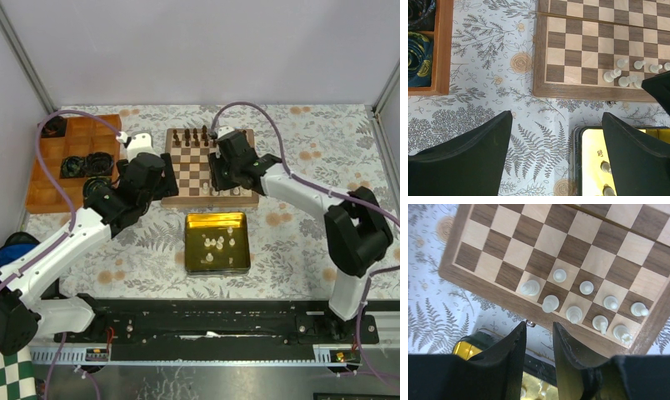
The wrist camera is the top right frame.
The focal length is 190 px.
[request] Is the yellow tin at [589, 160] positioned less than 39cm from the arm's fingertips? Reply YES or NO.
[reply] YES
